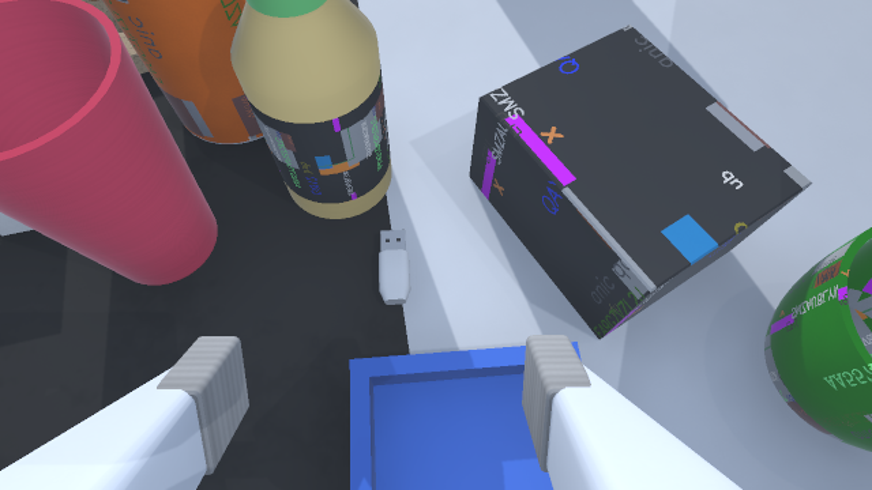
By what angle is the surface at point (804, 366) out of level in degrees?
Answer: 84°
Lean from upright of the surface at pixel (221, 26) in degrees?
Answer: 0°
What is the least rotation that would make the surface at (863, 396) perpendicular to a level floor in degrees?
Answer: 1°
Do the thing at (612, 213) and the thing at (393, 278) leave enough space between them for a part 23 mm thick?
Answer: yes
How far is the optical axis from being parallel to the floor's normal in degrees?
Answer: 27°
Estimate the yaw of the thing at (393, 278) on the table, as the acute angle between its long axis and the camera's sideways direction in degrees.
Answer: 86°
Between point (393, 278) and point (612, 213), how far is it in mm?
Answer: 99 mm
